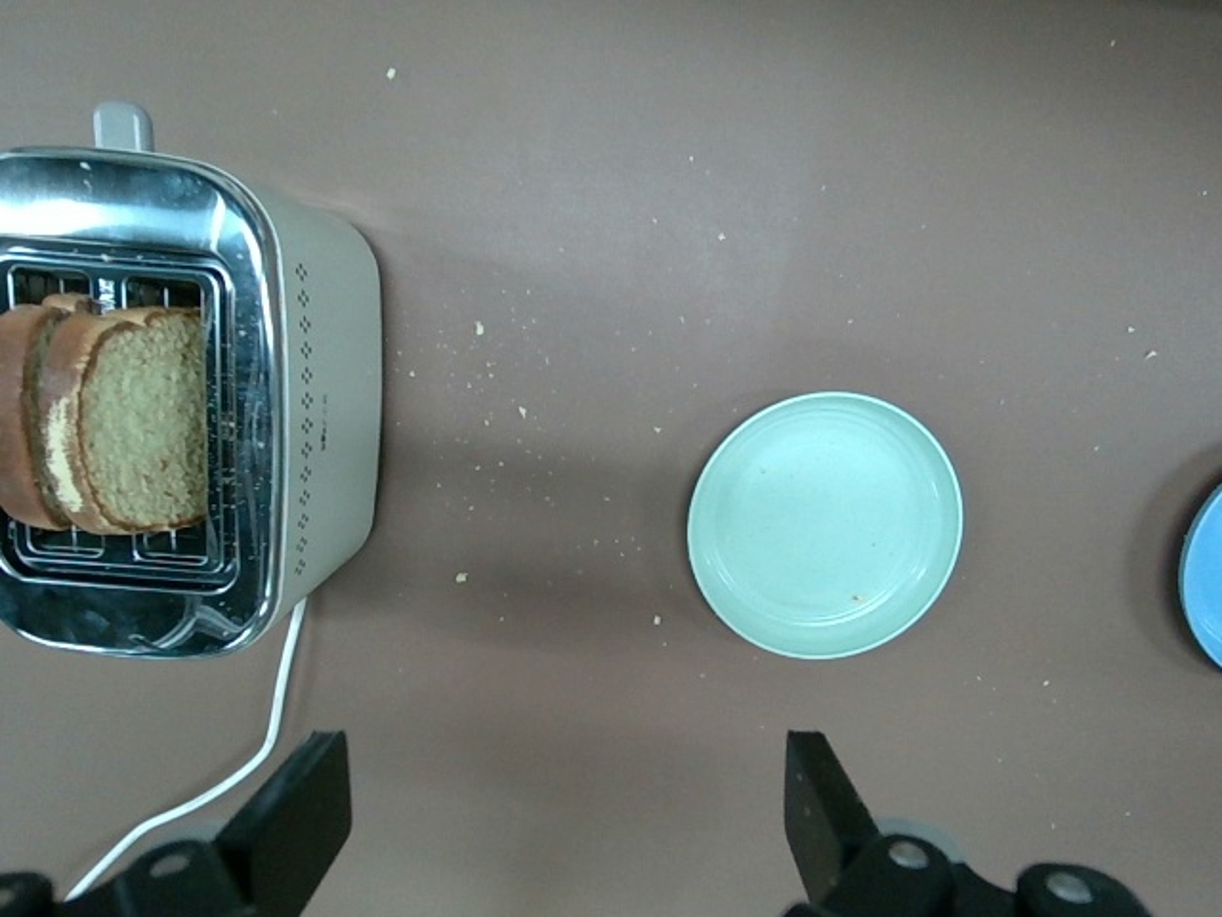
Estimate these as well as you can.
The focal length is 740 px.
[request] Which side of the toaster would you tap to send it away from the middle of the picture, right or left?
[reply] right
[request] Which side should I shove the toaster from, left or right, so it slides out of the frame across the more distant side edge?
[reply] left
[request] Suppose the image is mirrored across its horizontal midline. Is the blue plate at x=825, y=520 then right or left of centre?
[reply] right
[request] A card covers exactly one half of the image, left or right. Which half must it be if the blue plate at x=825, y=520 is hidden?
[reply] right
